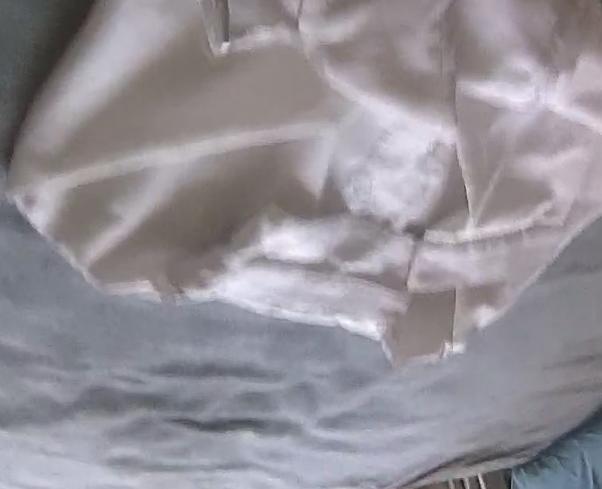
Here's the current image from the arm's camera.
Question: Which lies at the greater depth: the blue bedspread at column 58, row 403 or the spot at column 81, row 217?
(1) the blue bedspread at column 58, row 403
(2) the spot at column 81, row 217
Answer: (1)

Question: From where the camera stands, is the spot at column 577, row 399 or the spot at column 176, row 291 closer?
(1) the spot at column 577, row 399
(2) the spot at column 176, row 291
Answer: (2)

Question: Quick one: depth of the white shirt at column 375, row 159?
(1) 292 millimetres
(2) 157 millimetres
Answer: (1)

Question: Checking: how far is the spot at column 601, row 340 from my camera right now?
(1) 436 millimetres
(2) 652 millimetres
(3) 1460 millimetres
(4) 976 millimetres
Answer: (2)

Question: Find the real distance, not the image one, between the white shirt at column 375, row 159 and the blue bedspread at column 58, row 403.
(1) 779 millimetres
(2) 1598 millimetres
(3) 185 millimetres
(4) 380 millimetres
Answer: (4)

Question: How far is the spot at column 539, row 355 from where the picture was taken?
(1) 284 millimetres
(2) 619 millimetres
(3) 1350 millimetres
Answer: (2)

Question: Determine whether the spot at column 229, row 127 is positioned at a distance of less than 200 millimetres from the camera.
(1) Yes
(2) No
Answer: (2)

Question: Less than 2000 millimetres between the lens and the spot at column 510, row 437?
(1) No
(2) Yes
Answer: (2)

